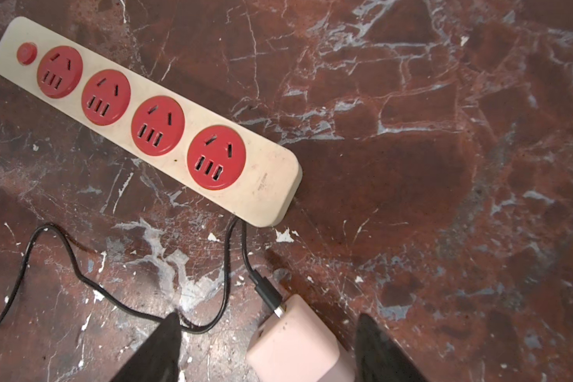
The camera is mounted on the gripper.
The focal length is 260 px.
Are my fingertips within 20 centimetres of the power strip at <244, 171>?
yes
vertical distance from gripper axis to the plug at <299, 360> (gripper frame)? (in centimeters) Just the number. Positive means up.
-5.6
gripper to the plug at <299, 360>: go left or go right?
right
